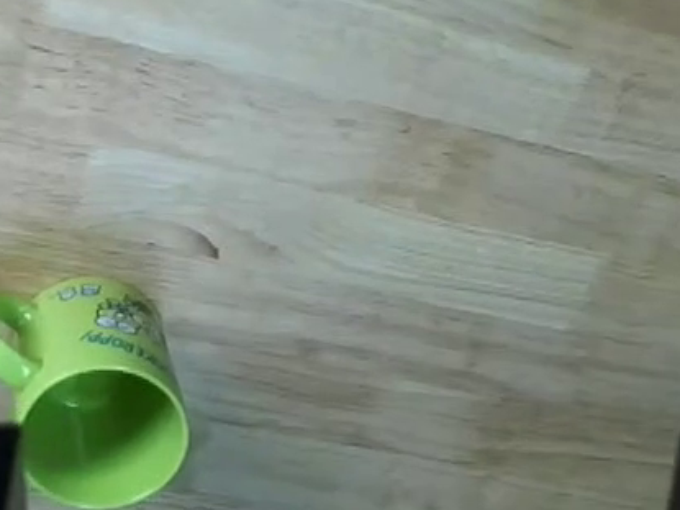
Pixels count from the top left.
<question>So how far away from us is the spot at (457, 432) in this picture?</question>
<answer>The spot at (457, 432) has a depth from the camera of 74.6 cm.</answer>
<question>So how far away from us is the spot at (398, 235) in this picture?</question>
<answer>The spot at (398, 235) has a depth from the camera of 67.3 cm.</answer>
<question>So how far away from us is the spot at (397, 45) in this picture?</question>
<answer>The spot at (397, 45) has a depth from the camera of 62.4 cm.</answer>
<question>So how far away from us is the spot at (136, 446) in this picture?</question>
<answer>The spot at (136, 446) has a depth from the camera of 62.1 cm.</answer>
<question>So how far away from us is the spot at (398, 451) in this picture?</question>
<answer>The spot at (398, 451) has a depth from the camera of 74.2 cm.</answer>
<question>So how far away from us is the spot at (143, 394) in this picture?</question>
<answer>The spot at (143, 394) has a depth from the camera of 64.7 cm.</answer>
